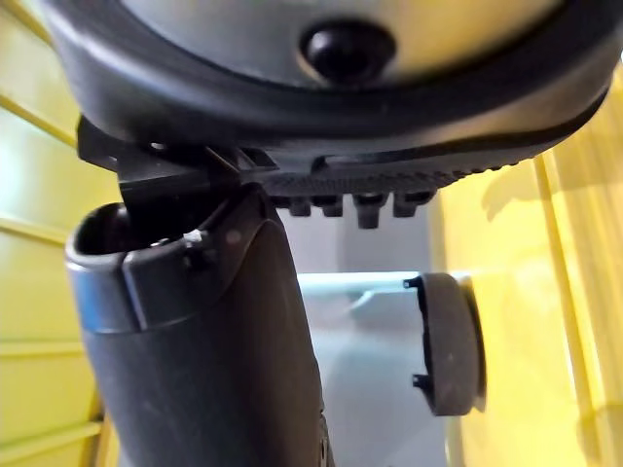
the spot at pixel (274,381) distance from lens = 0.067 m
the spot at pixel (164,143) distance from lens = 0.064 m
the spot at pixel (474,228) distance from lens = 0.155 m
